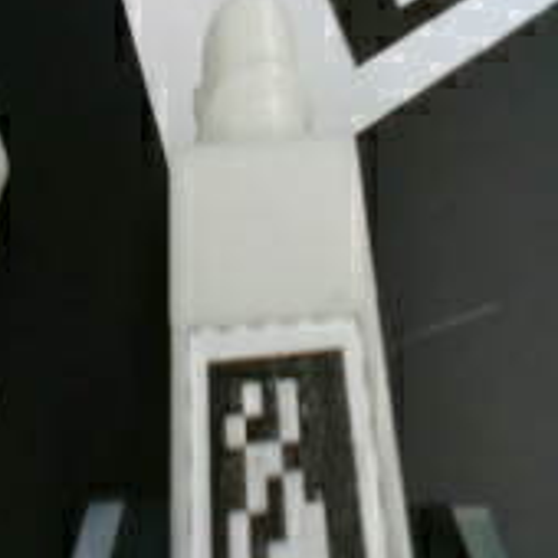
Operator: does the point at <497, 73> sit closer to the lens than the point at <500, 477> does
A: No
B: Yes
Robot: A
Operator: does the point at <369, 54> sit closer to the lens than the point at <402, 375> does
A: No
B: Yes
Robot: A
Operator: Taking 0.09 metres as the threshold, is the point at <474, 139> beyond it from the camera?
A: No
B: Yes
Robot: B
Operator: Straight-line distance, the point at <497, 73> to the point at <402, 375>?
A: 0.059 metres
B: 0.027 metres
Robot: A
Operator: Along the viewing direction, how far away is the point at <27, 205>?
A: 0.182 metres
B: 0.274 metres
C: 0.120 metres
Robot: C
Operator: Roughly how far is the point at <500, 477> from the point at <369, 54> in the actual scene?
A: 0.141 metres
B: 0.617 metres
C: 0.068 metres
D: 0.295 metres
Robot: C
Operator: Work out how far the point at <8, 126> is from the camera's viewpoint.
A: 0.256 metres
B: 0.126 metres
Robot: B
